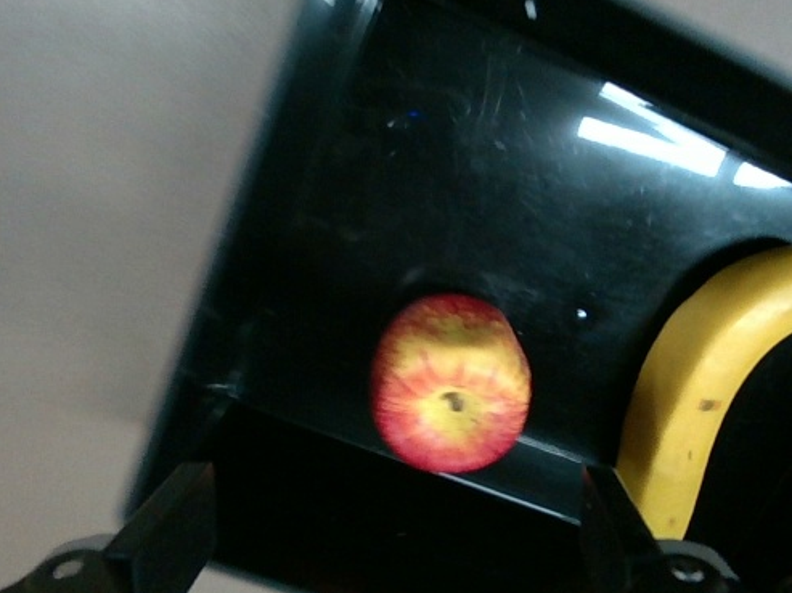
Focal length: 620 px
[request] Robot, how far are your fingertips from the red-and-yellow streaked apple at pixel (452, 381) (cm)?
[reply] Roughly 9.2 cm.
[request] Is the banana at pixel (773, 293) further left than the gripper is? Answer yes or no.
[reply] No.
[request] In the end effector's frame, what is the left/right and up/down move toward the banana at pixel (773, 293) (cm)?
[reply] 16.3 cm right, 3.9 cm up.
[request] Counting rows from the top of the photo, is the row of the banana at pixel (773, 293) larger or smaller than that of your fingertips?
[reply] Smaller.
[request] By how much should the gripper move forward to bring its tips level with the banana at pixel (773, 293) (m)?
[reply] Roughly 0.121 m.
